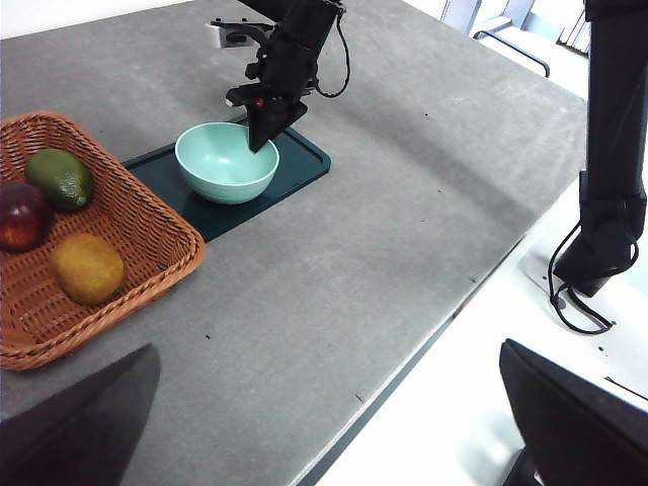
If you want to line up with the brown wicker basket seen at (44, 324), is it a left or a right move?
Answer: left
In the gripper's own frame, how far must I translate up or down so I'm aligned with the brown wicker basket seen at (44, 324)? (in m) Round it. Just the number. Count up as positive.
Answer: -0.15
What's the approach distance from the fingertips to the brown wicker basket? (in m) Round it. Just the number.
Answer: 0.27
